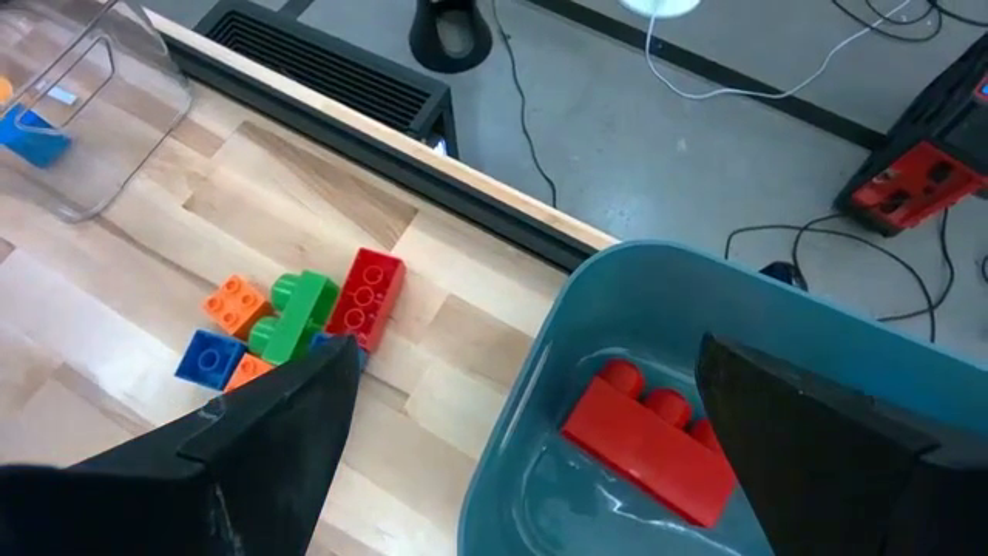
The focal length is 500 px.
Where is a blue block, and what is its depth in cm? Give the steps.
Pixel: (213, 352)
Opposite edges: (199, 383), (223, 335)
Apparent size = sqrt((223 - 199)**2 + (383 - 335)**2) = 54 px
Real size ~ 3.3 cm
Distance = focal length * real size / apparent size = 500 * 3.3 / 54 = 30.6 cm
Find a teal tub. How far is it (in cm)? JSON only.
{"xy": [653, 294], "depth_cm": 26.9}
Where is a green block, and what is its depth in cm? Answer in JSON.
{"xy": [303, 292], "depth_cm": 32.5}
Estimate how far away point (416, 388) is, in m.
0.334
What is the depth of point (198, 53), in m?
0.418
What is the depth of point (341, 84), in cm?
82.8
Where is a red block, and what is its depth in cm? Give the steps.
Pixel: (372, 286)
Opposite edges: (343, 289), (391, 308)
Apparent size = sqrt((391 - 343)**2 + (308 - 289)**2) = 52 px
Real size ~ 3.6 cm
Distance = focal length * real size / apparent size = 500 * 3.6 / 52 = 34.6 cm
